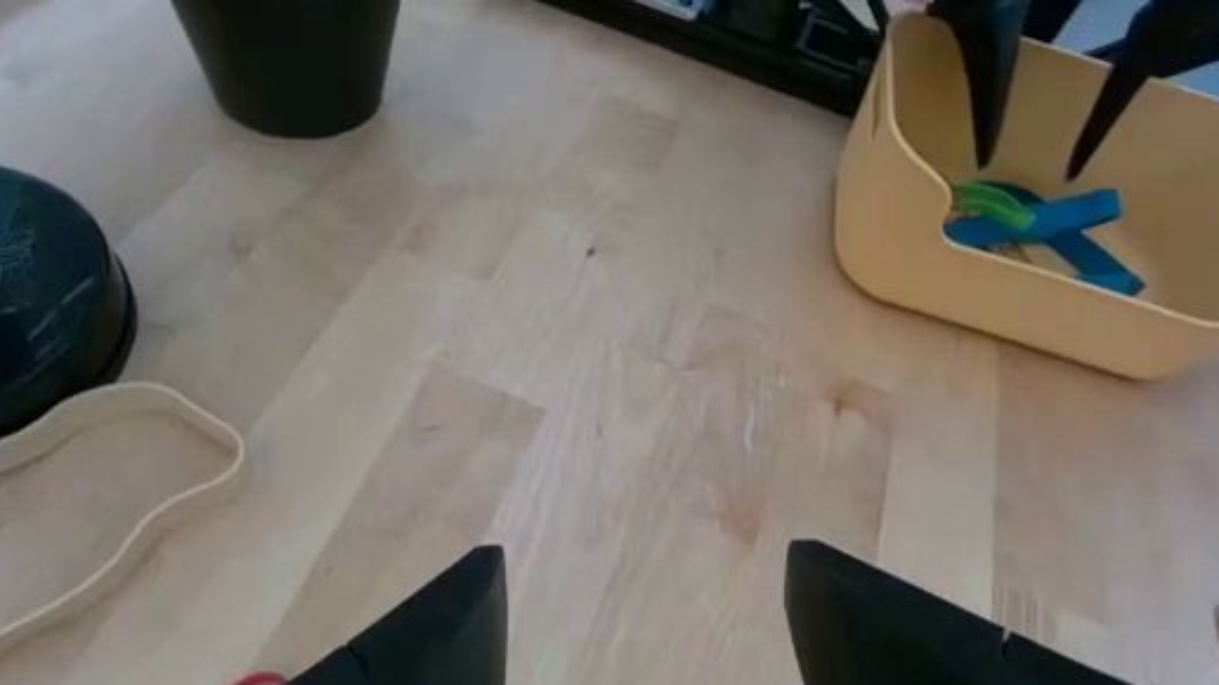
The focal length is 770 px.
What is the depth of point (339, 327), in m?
0.31
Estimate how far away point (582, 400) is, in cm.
31.0
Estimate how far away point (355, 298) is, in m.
0.32
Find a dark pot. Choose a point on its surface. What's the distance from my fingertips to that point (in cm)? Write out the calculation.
Where the fingertips would meet: pixel (641, 567), depth ≈ 11.0 cm
Dark pot: pixel (294, 55), depth ≈ 32.2 cm
Ahead = object depth - fingertip depth = 32.2 - 11.0 = 21.2 cm
Right of the fingertips ≈ -12.7 cm
Down from the fingertips ≈ -17.9 cm
Total distance = sqrt(ahead^2 + right^2 + down^2) = sqrt(21.2^2 + (-12.7)^2 + (-17.9)^2) = 30.5 cm
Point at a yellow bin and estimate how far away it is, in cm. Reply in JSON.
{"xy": [1191, 157], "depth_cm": 39.0}
